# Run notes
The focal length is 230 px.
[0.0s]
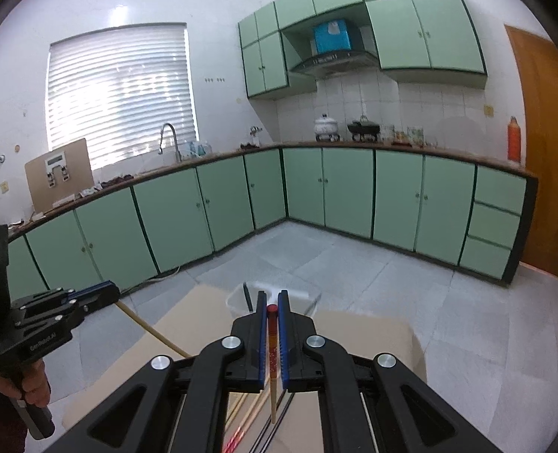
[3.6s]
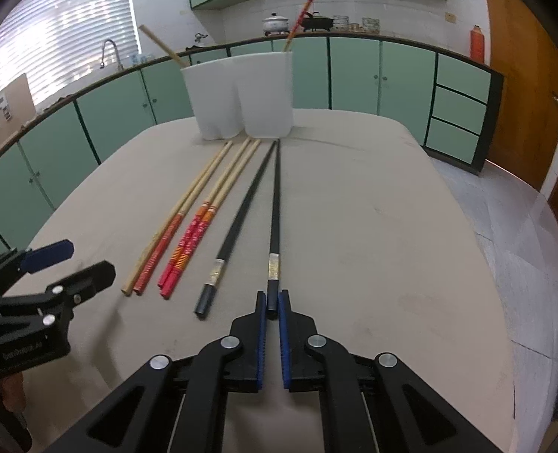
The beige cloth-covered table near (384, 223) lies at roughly 0.17 m from the camera.
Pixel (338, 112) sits 0.39 m from the camera.
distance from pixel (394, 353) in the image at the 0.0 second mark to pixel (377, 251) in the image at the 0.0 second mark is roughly 1.42 m
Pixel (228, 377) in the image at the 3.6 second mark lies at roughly 0.06 m from the camera.
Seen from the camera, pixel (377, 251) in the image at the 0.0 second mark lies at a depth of 1.66 m.
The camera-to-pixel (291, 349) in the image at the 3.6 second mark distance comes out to 0.07 m.
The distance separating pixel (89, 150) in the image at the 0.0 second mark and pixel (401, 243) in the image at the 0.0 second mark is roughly 2.63 m.
